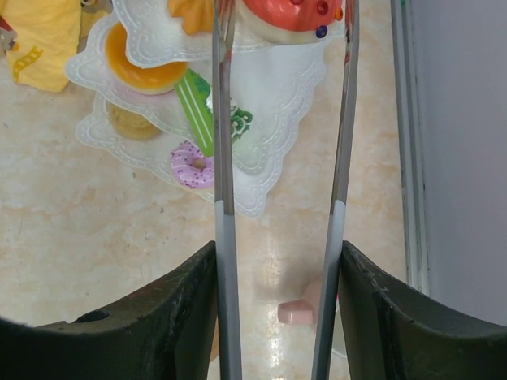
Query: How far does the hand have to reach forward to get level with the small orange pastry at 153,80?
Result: Approx. 0.192 meters.
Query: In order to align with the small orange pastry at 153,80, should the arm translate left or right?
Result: That's left.
